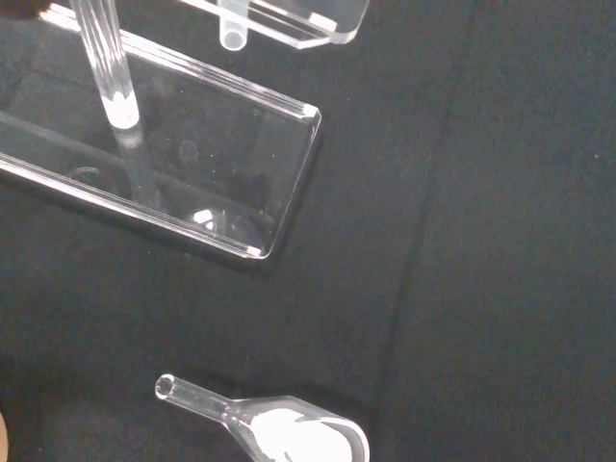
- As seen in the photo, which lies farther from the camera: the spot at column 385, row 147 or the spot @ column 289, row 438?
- the spot at column 385, row 147
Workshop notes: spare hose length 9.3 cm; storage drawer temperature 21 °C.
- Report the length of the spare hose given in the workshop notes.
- 9.3 cm
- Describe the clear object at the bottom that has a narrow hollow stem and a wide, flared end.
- a clear funnel-like or scoop-like piece
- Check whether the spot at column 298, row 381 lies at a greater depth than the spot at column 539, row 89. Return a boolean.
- false
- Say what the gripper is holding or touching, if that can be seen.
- nothing clearly visible
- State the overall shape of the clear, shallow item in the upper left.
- rectangular with rounded corners
